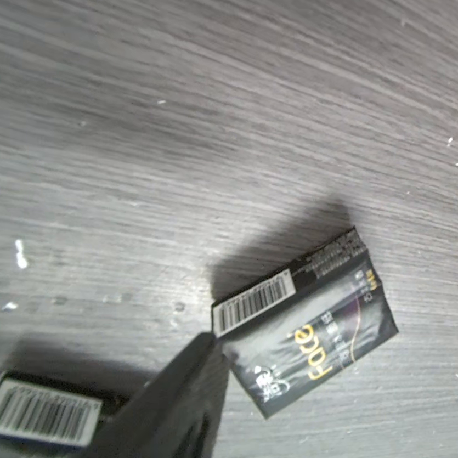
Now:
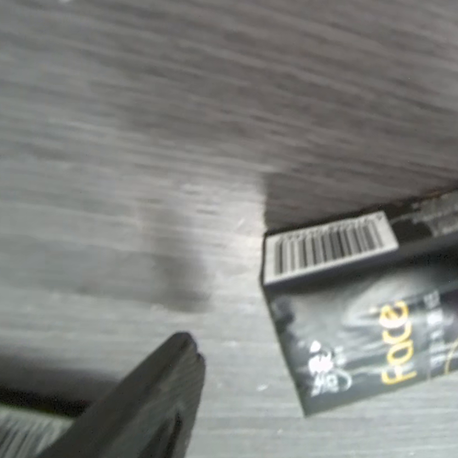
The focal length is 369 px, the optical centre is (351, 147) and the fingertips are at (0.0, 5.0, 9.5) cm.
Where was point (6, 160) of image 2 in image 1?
[96, 200]
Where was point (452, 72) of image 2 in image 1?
[384, 149]
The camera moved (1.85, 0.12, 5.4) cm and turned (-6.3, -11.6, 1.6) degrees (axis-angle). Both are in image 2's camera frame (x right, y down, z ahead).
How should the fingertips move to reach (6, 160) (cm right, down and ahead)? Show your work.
In image 1: (96, 200)
Lens distortion: small
Corrected for the turn = (96, 200) rotated by (6.3, 11.6, -1.6) degrees = (197, 161)
Disparity in x = 197 - 6 = 191 px
Pixels from centre = 197 - 351 = -154 px
Depth = (focal length * move right - pixels from centre * move ahead) / disparity = (369 * 1.85 - (-154) * 5.4) / 191 = (682.65 - (-831.6)) / 191 = 1514.25 / 191 = 7.9 cm
Right of the camera = (x - centre x) * depth / focal length = (6 - 351) * 7.9 / 369 = -7.4 cm
Down from the camera = (y - centre y) * depth / focal length = (160 - 147) * 7.9 / 369 = 0.3 cm
Offset = (right, down, depth) - fingertips = (-7.4, 0.3, 7.9) - (0.0, 5.0, 9.5) = (-7.4, -4.7, -1.6) cm
Between the fingers? no
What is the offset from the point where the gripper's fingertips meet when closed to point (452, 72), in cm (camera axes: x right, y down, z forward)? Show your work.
In image 1: (384, 149)
Lens distortion: small, but non-square pixels can throw off triangulation
Estimated depth ≈ 9.3 cm
Right of the camera = (x - centre x) * depth / focal length = (452 - 351) * 9.3 / 369 = 2.5 cm
Down from the camera = (y - centre y) * depth / focal length = (72 - 147) * 9.3 / 369 = -1.9 cm
Offset = (right, down, depth) - fingertips = (2.5, -1.9, 9.3) - (0.0, 5.0, 9.5) = (2.5, -6.9, -0.2) cm
Between the fingers? no
